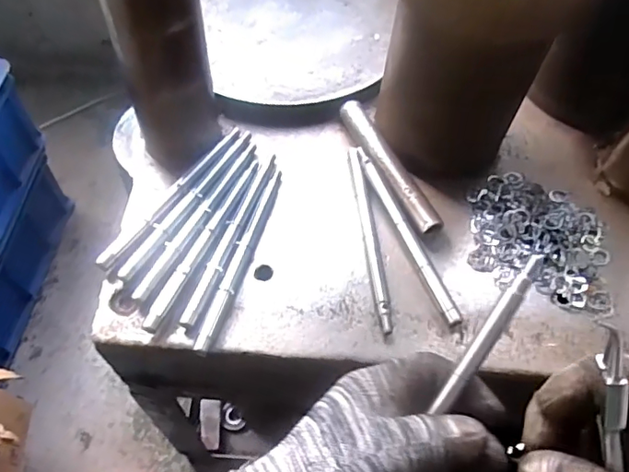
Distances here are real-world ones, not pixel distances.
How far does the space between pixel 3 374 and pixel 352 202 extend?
0.454 metres

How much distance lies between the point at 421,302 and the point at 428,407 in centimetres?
11.1

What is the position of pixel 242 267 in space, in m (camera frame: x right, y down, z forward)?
(-0.054, 0.024, 0.411)

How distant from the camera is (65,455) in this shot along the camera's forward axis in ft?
2.467

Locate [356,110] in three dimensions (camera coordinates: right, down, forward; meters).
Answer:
(0.037, -0.110, 0.482)

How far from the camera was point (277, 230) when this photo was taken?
17.22 inches

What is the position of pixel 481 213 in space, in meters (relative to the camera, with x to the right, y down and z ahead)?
(0.136, -0.018, 0.449)

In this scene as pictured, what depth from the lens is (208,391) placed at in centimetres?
47.7

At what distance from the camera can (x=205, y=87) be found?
1.404 ft

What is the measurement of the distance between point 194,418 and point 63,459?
0.634 ft

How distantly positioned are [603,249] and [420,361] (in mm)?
219

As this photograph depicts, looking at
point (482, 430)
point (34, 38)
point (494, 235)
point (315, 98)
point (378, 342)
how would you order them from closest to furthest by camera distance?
point (482, 430) < point (378, 342) < point (494, 235) < point (315, 98) < point (34, 38)

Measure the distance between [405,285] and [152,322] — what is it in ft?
0.608

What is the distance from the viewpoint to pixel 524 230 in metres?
0.431

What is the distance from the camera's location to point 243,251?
1.353 feet

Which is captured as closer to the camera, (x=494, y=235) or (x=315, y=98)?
(x=494, y=235)

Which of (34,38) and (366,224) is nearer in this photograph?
(366,224)

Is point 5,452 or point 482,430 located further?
point 5,452

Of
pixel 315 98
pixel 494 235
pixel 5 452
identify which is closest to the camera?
pixel 494 235

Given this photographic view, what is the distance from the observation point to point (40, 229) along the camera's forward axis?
0.859 meters

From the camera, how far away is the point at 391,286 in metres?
0.411

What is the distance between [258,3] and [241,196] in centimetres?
22.8

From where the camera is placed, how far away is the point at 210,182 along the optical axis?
0.444 m
